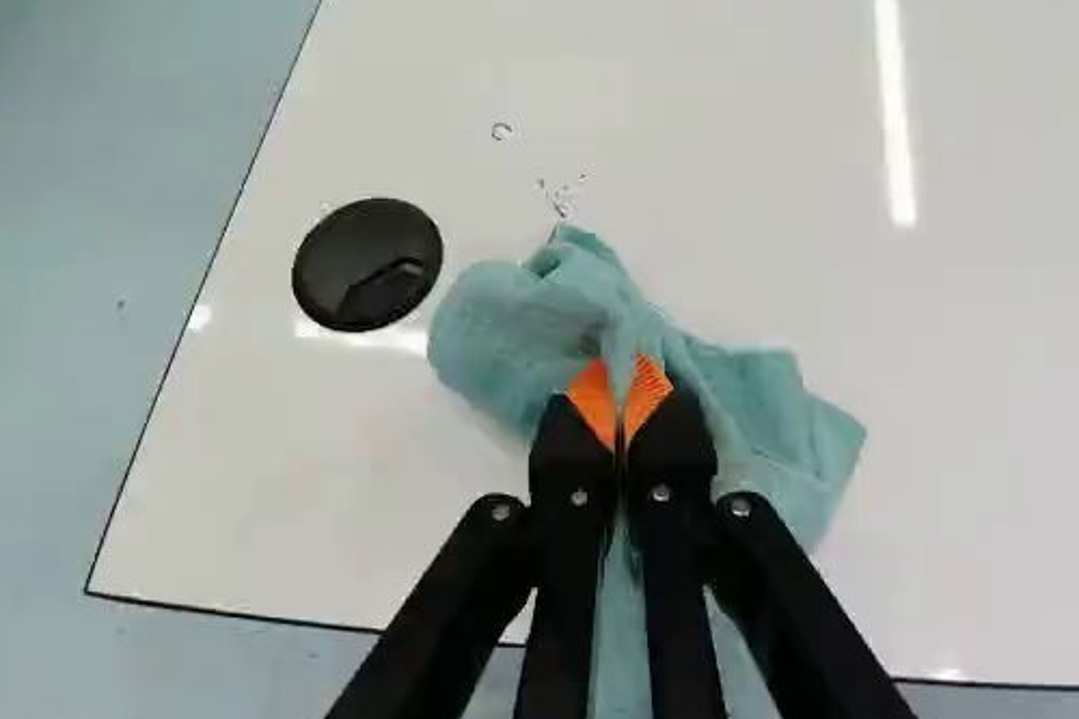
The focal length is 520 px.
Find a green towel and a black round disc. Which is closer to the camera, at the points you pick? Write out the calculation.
Green towel: pixel (516, 327), depth: about 18.4 cm
Black round disc: pixel (367, 262), depth: about 31.0 cm
Comparison: 18.4 < 31.0
Closer to the camera: green towel
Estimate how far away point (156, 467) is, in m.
0.27
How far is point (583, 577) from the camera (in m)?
0.11
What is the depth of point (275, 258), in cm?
31.3
